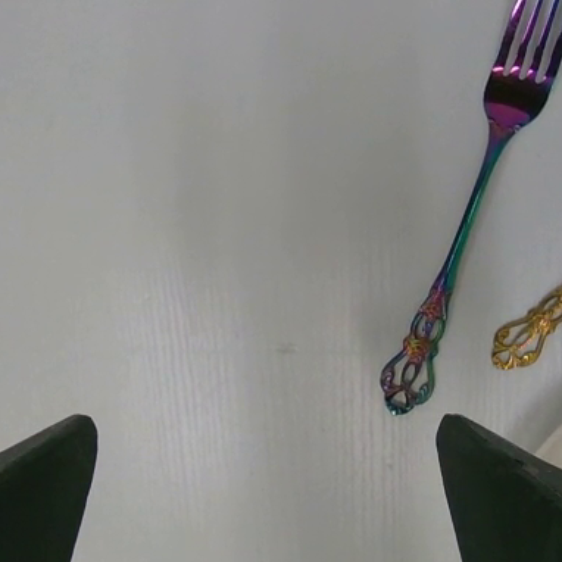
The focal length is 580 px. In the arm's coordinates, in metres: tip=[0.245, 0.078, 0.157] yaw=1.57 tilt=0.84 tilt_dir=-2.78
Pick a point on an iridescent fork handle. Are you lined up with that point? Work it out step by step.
Iridescent fork handle: pixel (408, 375)
Spot straight below the gripper: (376, 358)
Gap right in the picture: about 0.016 m
Gap up in the picture: about -0.007 m
Picture right, in the arm's axes = (cos(yaw), sin(yaw)) = (cos(1.57), sin(1.57)) = (0.001, 1.000)
Picture up, in the arm's axes = (-sin(yaw), cos(yaw)) = (-1.000, 0.001)
Move = gap right * picture right + gap up * picture up = 0.016 * (0.001, 1.000) + (-0.007) * (-1.000, 0.001) = (0.007, 0.016) m
New position = tip + move = (0.245, 0.078) + (0.007, 0.016) = (0.252, 0.094) m
Length of the move = sqrt(0.007^2 + 0.016^2) = 0.017 m
Lined up (within 0.02 m)? 0.017 < 0.02, so yes
